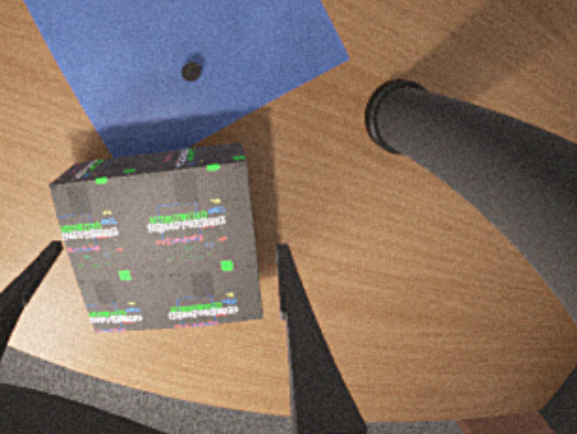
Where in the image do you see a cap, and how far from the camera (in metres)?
(190, 72), 0.371 metres

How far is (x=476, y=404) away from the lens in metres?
0.748

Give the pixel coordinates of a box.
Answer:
(162,239)

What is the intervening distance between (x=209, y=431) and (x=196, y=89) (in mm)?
1982

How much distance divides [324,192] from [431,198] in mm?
154

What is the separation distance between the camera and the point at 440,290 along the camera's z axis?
0.573 meters

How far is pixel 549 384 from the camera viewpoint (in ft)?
2.662

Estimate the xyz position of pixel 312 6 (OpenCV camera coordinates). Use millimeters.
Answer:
(30, -229, 380)

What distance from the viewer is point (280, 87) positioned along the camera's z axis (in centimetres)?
41.0

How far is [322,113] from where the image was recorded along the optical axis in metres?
0.431

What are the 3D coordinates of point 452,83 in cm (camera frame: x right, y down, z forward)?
(21.2, -16.4, 44.4)

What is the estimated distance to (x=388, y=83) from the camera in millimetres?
419

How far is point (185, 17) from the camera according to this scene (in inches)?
14.22

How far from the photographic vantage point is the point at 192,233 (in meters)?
0.373
